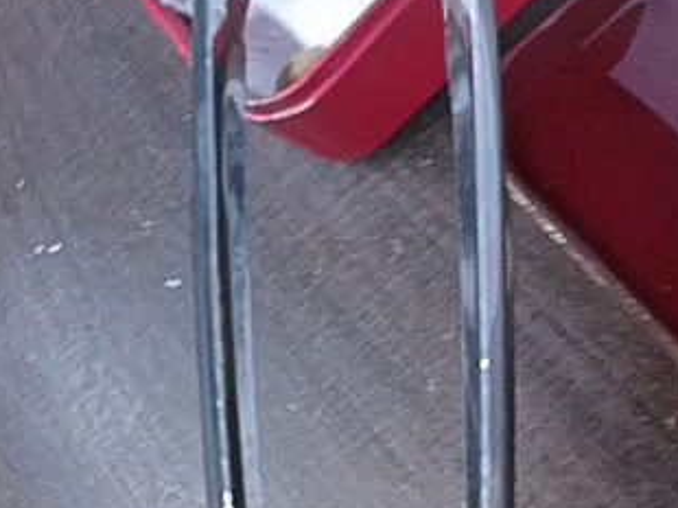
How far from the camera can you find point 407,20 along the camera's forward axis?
0.18 m

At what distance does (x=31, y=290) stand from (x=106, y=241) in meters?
0.04

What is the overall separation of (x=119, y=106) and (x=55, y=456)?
0.13 m

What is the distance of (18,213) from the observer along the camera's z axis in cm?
26.5

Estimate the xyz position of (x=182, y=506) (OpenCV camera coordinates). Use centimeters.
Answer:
(-5.0, 8.2, 22.8)

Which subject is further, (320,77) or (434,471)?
(434,471)

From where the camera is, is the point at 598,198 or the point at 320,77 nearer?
the point at 320,77

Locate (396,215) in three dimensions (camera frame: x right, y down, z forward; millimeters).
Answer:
(19, -12, 237)

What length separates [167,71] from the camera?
0.27 metres

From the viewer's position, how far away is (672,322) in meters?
0.21

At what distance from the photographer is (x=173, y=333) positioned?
0.24m

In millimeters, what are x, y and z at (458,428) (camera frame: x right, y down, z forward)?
(36, 53, 218)

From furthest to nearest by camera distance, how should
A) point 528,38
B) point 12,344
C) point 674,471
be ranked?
point 12,344 > point 528,38 > point 674,471

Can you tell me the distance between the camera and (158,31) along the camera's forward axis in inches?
10.70

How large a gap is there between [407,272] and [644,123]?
91 millimetres

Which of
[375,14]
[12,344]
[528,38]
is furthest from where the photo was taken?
[12,344]

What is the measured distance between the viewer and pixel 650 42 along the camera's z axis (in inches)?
9.09

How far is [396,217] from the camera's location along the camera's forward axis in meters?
0.24

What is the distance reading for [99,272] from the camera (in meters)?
0.25

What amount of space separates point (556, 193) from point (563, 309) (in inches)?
1.44

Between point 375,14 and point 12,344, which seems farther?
point 12,344

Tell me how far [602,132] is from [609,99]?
0.01 meters

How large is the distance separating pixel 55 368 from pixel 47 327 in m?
0.02
